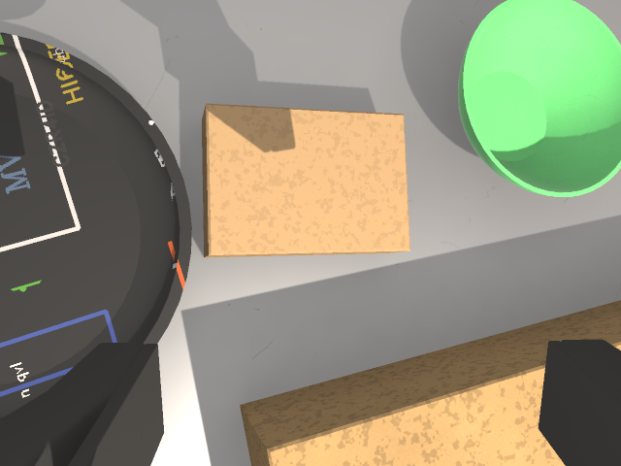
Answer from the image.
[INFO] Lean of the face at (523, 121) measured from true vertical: 90 degrees
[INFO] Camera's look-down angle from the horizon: 74 degrees
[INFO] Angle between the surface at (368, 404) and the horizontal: 90 degrees
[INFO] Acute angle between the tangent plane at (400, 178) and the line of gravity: 90 degrees
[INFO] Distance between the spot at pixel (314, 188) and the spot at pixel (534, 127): 117 millimetres
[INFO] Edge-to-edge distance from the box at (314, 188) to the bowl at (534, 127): 22 millimetres
